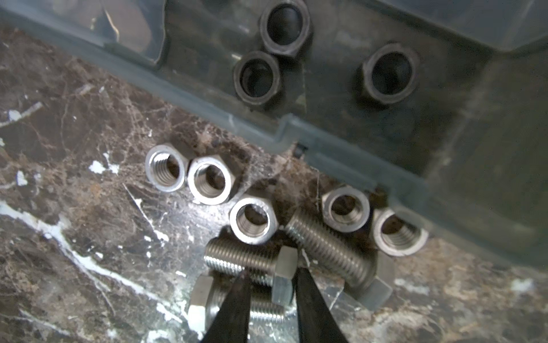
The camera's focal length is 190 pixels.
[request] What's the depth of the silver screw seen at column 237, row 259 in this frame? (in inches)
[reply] Approximately 4.0 in
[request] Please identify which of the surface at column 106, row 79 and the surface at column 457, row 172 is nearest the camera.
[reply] The surface at column 457, row 172
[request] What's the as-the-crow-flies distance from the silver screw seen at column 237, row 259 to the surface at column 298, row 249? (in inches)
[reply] Approximately 1.3 in
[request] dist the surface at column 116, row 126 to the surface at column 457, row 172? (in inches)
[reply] Approximately 7.1 in
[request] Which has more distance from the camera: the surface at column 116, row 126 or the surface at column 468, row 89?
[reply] The surface at column 116, row 126
